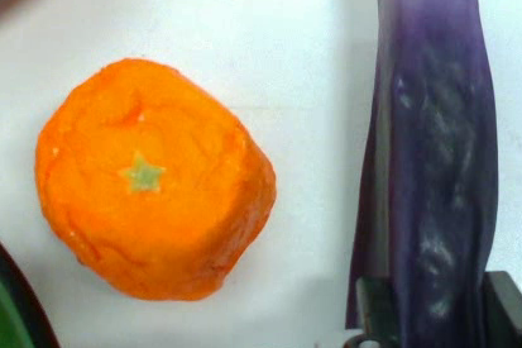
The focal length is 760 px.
Q1. If the camera had to face away from the small orange located at column 154, row 181, which way would it rotate, left or right?
(A) left
(B) right
A1. B

Q2. In a horizontally mirrored copy of this shot, the long purple eggplant sits on which side of the small orange located at column 154, row 181, right or left?
(A) left
(B) right
A2. A

